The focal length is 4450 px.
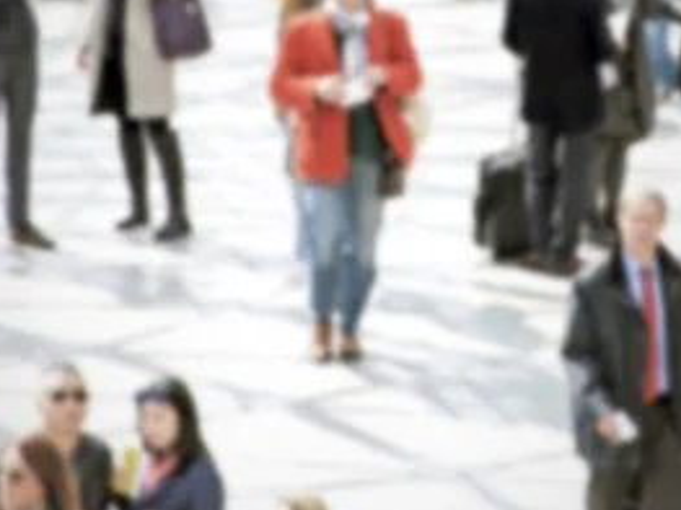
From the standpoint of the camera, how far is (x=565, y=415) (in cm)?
1874

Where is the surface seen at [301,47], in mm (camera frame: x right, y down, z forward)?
(-167, -889, 19087)

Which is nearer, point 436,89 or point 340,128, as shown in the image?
point 340,128

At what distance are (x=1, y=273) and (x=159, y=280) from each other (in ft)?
2.50

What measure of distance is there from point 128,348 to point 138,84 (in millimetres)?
1971

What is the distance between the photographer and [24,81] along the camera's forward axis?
69.5 ft

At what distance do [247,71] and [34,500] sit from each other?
1222cm

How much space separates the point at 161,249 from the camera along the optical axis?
21724mm

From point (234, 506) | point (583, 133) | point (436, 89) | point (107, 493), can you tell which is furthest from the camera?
point (436, 89)

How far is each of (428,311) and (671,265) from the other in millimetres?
4816

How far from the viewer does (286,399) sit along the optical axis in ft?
62.3

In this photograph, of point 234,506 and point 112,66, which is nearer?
point 234,506

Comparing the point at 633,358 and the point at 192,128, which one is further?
the point at 192,128

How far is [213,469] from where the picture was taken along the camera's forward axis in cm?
1423

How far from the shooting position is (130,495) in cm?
1441

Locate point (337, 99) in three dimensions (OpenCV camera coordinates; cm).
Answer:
(-1, -66, 1893)

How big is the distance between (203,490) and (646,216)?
2.35 meters

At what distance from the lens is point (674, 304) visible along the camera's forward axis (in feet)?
51.7

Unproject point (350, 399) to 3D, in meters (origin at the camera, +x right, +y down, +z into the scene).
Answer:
(0.04, 0.62, 19.02)

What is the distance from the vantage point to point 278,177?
916 inches

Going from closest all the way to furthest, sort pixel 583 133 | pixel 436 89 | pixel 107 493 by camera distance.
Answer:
pixel 107 493 < pixel 583 133 < pixel 436 89

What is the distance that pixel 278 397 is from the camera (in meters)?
19.0

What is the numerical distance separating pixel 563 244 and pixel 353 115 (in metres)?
2.25
